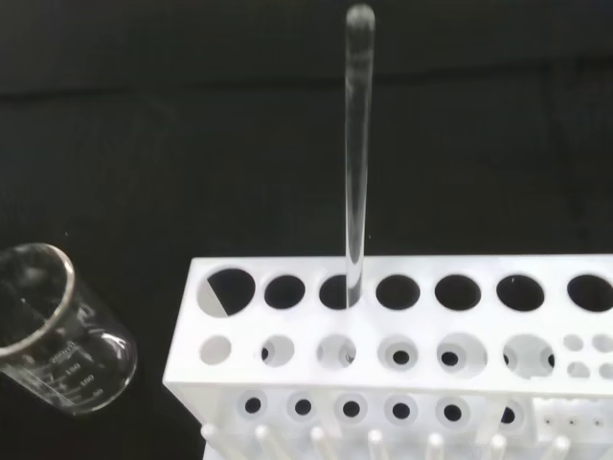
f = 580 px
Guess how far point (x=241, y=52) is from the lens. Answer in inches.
It's roughly 22.2 inches from the lens.
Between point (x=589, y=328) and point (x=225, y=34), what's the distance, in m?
They're about 0.449 meters apart.
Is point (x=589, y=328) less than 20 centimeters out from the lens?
No
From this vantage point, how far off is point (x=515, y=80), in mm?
I'd estimate 488 millimeters.
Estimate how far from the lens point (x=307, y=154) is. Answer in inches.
I'd estimate 18.6 inches.
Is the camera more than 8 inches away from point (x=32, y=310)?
Yes
